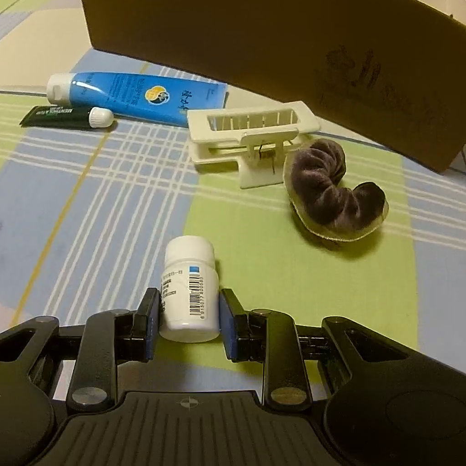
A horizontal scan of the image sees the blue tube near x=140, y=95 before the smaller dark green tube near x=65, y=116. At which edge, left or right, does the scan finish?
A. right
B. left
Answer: B
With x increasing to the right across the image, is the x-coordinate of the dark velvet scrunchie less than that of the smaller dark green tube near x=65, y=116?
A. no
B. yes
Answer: A
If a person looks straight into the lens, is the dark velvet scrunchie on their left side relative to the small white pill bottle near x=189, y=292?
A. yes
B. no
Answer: A
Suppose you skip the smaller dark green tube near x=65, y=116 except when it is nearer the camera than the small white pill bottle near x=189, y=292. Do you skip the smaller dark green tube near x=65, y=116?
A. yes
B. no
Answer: A
